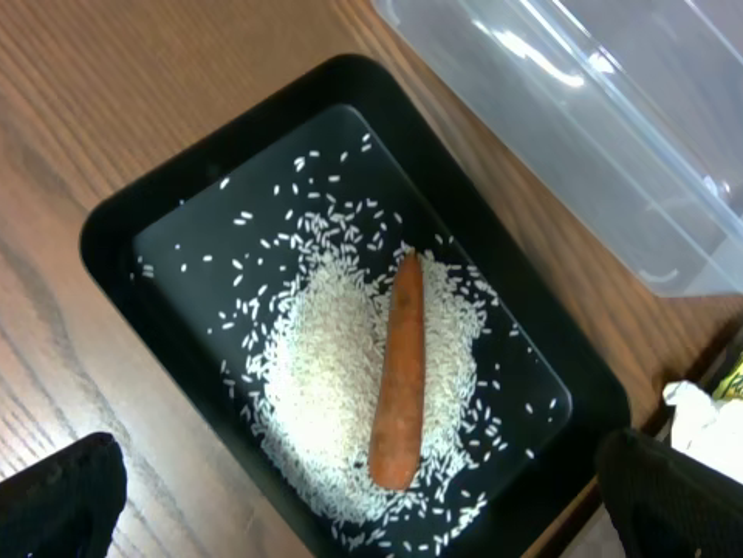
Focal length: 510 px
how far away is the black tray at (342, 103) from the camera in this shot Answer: About 12.0 inches
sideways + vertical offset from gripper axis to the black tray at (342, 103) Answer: 0.4 inches left / 1.3 inches up
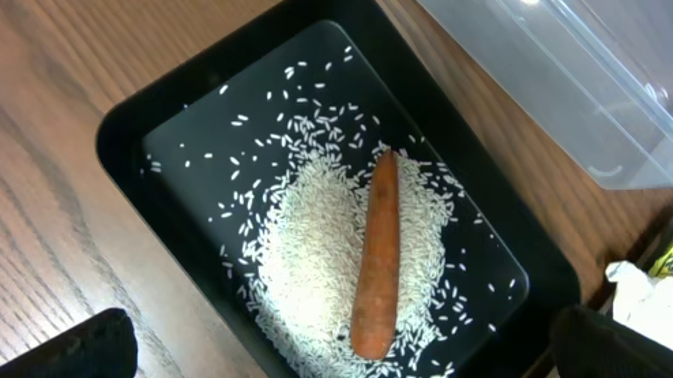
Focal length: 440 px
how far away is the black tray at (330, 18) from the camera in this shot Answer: About 12.0 inches
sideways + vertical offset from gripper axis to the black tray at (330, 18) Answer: 0.3 inches left / 1.3 inches up
